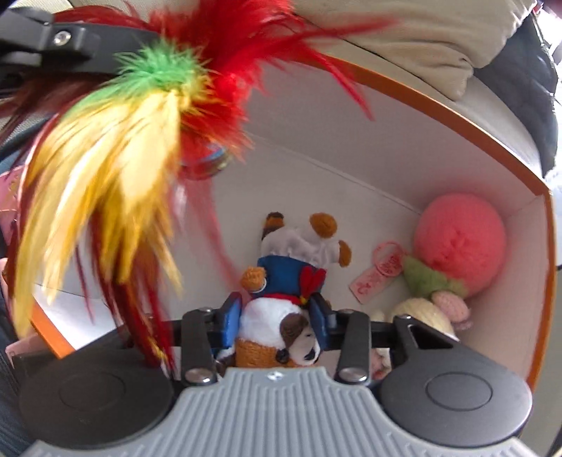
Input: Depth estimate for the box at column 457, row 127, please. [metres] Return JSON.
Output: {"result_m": 0.110}
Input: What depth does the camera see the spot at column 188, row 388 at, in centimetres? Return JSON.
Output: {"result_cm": 5.2}
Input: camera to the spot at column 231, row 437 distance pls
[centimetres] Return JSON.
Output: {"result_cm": 3.7}
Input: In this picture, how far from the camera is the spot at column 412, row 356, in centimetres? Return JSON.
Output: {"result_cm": 6.1}
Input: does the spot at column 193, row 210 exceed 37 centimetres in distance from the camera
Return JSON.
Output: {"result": false}
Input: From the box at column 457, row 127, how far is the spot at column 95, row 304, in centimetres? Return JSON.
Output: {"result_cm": 30.1}
